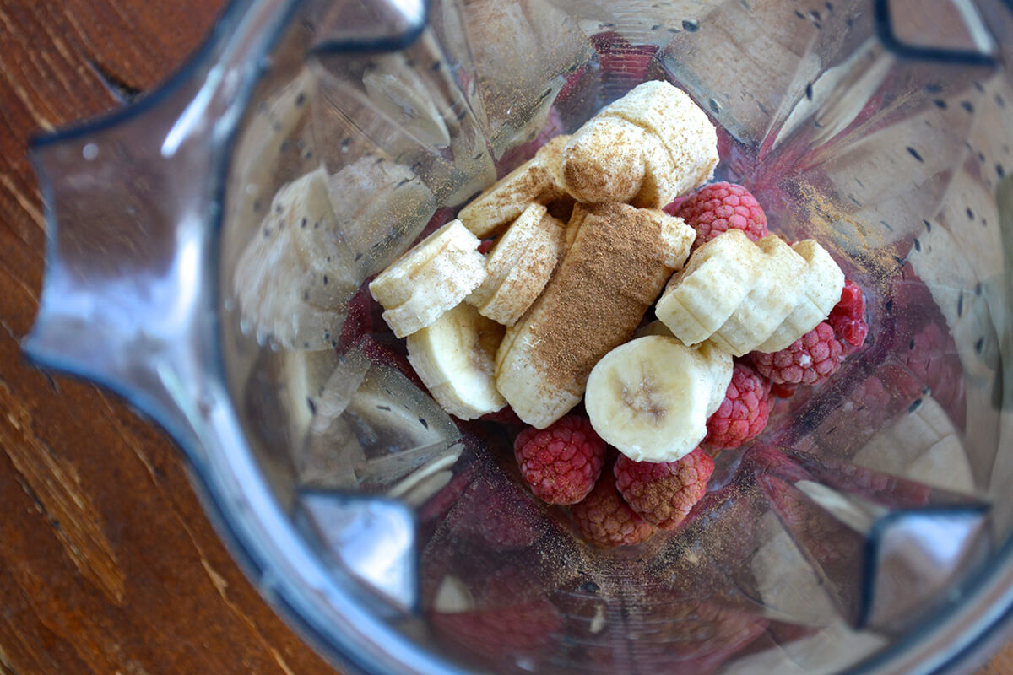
Along the camera's viewing axis, the raspberry at x=663, y=486 is 22.9 cm out.
Measured from the camera, the frozen banana chunk at x=641, y=150 is 22.3 cm away.
The picture puts the sliced banana at x=587, y=309 at a depth of 22.7 cm.
The point at x=23, y=403 sits deeper in the scene than the point at x=919, y=39, by 4.8 cm.
The 3D distance between the sliced banana at x=587, y=309 and the frozen banana chunk at x=641, y=150 comes to 3.8 cm.
A string stretched from the point at x=941, y=142 to the raspberry at x=663, y=486 would measure 10.1 cm.
The camera depth at the point at x=697, y=64 is 24.8 cm.
